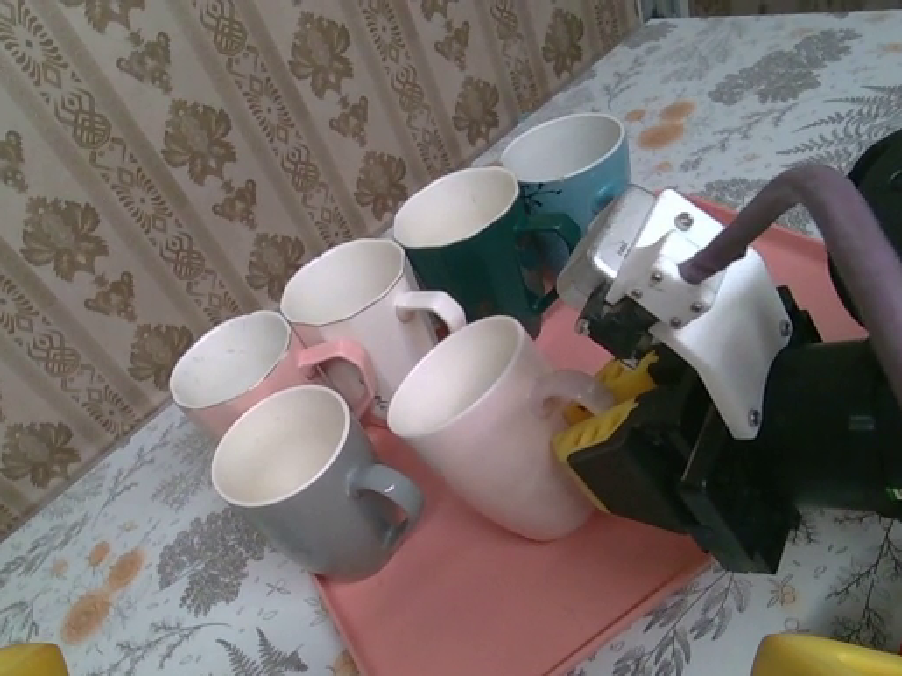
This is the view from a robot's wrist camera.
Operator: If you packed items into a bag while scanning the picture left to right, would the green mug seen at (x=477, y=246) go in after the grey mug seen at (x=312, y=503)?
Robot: Yes.
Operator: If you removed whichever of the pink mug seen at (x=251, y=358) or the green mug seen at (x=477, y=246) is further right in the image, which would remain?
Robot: The pink mug.
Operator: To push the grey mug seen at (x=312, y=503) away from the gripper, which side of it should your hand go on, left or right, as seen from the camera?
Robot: Right.
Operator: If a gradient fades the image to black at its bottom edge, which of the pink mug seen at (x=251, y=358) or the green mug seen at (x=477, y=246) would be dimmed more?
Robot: The pink mug.
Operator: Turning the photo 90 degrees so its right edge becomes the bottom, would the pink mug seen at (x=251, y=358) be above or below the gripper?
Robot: Above.
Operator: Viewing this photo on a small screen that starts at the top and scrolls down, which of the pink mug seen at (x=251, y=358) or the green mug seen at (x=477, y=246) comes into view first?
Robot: The green mug.
